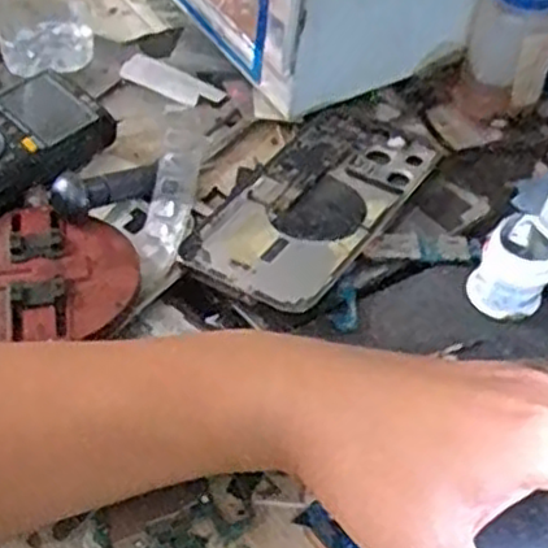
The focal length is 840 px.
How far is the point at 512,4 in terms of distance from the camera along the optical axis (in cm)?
50.7

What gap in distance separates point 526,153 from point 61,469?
0.348 metres

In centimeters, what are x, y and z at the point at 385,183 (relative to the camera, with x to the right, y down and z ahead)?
(5.9, -4.7, 47.7)

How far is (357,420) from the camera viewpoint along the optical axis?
309mm

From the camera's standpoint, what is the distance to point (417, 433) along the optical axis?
30.7cm

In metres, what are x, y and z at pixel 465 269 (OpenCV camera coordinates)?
(0.094, -0.001, 0.440)

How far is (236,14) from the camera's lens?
0.580 meters

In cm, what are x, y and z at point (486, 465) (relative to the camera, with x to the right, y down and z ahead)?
(7.4, 6.8, 30.1)

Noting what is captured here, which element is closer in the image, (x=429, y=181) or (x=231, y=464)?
(x=231, y=464)

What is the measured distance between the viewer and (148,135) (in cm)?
52.6

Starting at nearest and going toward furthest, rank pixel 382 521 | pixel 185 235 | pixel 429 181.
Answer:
pixel 382 521, pixel 185 235, pixel 429 181

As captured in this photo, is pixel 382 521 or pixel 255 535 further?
pixel 255 535

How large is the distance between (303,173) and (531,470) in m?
0.221

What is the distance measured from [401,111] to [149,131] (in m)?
0.155

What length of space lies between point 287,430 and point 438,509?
59mm

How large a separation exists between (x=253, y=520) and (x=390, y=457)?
0.087 meters

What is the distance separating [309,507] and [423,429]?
0.083m

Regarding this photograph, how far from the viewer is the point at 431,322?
418 mm

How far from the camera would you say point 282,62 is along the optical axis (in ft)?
1.583

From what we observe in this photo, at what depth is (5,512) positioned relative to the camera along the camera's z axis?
313mm

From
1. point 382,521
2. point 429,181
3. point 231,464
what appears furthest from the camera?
point 429,181

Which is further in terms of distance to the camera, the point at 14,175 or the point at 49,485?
the point at 14,175

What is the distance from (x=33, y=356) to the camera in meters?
0.334
